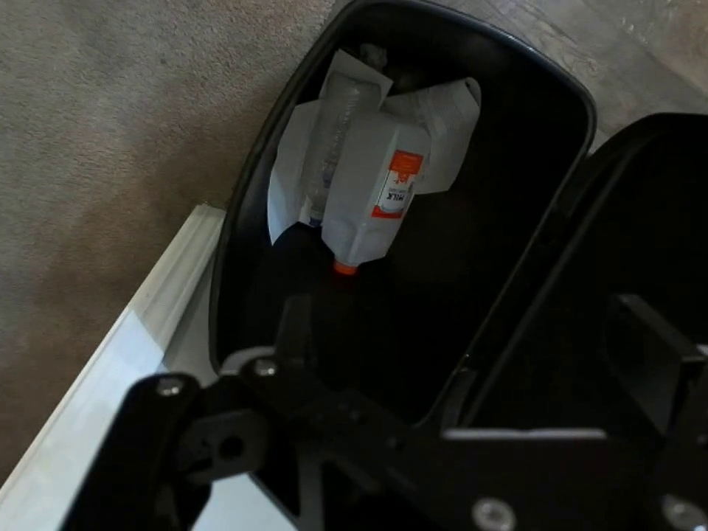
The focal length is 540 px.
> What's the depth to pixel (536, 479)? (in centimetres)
8.6 cm
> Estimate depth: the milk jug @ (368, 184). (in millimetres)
775 mm
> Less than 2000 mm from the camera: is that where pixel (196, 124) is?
Yes
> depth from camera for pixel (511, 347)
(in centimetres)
53.2 cm
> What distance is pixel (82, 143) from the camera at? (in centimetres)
97.6 cm
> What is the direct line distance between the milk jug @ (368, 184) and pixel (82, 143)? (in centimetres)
55.4 cm
